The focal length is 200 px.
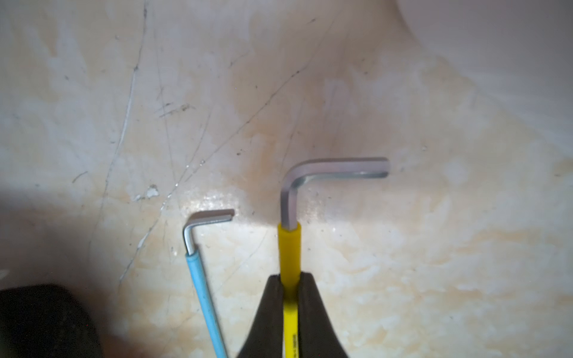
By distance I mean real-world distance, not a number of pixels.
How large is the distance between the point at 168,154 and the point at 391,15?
12.3cm

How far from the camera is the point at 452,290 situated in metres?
0.15

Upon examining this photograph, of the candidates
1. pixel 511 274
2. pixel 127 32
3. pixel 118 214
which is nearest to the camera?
pixel 127 32

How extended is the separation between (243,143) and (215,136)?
0.01 m

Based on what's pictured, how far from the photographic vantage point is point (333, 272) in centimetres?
13.6

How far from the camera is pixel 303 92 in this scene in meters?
0.10

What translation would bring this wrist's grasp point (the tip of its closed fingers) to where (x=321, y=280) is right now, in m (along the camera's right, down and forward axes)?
(0.023, 0.016, 0.042)

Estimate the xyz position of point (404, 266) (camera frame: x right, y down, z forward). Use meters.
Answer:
(0.081, 0.058, 0.139)

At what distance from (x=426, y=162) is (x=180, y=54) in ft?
0.45

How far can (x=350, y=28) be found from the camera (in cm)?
9.1

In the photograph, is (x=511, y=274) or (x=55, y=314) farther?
(x=511, y=274)

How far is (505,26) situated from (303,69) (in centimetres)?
9.3

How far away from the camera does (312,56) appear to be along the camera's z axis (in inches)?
3.67

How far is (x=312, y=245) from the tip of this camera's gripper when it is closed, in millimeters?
37

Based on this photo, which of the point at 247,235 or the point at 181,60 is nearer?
the point at 181,60

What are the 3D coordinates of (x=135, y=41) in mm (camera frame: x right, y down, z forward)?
(-66, -54, 86)

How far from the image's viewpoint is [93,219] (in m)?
0.11

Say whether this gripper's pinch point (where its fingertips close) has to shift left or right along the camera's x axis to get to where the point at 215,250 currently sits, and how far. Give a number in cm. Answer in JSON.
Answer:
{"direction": "left", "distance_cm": 4.5}

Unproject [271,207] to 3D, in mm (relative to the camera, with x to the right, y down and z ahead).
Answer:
(-9, 17, 117)

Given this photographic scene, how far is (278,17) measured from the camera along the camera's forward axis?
0.287 ft

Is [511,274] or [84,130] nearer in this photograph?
[84,130]

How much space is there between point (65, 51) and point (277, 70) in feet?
0.30

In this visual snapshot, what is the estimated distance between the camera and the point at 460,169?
118 millimetres

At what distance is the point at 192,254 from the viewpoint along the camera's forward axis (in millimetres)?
119

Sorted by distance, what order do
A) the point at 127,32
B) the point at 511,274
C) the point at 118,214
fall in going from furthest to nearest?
1. the point at 511,274
2. the point at 118,214
3. the point at 127,32

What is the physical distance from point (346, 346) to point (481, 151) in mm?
163

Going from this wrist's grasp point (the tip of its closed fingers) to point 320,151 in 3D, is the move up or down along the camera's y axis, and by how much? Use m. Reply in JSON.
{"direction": "up", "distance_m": 0.063}
